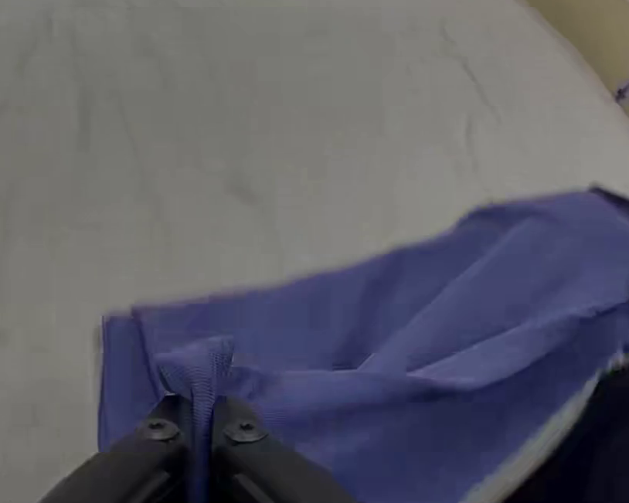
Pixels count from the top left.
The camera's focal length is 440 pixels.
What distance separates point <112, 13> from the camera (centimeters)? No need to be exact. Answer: By my estimate, point <112, 13> is 30 centimeters from the camera.
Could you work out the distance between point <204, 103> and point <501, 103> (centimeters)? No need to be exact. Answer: The estimated distance from point <501, 103> to point <204, 103> is 44 centimeters.
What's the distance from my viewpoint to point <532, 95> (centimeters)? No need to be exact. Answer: The picture puts point <532, 95> at a depth of 64 centimeters.
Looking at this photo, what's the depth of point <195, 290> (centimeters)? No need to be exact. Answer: From the viewpoint of this photo, point <195, 290> is 23 centimeters away.
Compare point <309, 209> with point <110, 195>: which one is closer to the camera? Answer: Looking at point <309, 209> and point <110, 195>, the camera sits closer to point <110, 195>.
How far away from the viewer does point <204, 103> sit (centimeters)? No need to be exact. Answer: From the viewpoint of this photo, point <204, 103> is 30 centimeters away.
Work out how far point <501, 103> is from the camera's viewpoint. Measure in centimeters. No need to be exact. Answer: From where the picture was taken, point <501, 103> is about 55 centimeters away.
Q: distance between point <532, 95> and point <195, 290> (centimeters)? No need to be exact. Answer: Between point <532, 95> and point <195, 290>, the distance is 65 centimeters.
